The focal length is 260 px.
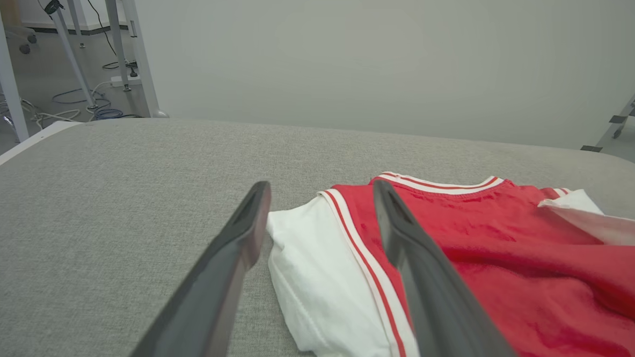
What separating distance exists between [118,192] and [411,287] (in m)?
0.291

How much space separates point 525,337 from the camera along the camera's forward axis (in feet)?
0.526

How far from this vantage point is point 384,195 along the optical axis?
0.318ft

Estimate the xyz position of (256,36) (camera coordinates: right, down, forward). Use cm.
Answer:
(-13.1, -30.9, 55.4)

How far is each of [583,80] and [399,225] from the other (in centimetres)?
82.1

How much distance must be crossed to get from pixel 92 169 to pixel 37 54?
2485 millimetres

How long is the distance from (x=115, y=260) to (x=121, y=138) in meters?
0.219

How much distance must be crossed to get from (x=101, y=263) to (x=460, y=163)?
0.418m

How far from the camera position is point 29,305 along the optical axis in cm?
16.5

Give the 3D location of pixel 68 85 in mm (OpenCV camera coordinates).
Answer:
(-1377, -513, 1349)

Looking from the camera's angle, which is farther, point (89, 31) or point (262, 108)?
point (89, 31)

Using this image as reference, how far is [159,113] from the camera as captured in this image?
0.670m

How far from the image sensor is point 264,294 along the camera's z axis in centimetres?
19.1

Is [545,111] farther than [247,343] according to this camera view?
Yes

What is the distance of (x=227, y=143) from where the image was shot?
35.1 cm

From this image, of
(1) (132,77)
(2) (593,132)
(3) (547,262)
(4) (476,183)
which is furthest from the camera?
(1) (132,77)

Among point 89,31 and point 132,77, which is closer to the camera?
point 132,77

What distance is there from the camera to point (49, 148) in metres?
0.320

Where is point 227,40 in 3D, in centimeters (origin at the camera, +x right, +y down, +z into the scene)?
(-19.9, -30.5, 56.1)

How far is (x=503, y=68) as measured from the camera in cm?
58.3

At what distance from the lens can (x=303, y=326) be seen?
0.170 meters

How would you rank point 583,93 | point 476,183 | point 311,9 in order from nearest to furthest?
point 476,183
point 311,9
point 583,93

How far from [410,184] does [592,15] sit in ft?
2.024
